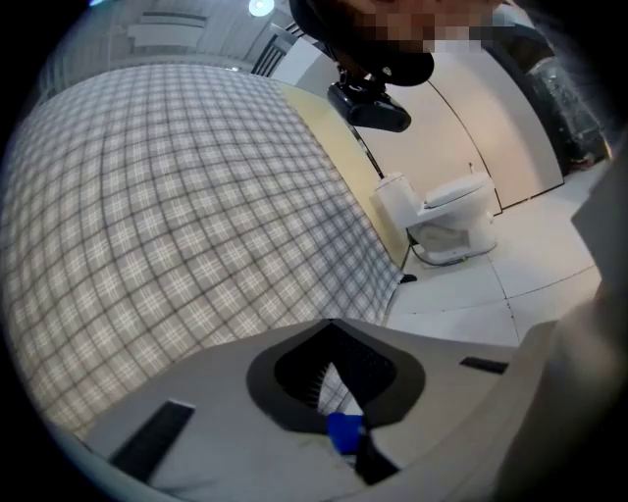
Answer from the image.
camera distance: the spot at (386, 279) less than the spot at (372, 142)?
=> yes
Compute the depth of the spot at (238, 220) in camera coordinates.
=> 36.2 cm
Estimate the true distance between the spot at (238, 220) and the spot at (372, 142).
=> 142.5 cm
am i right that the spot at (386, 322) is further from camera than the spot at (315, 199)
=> yes
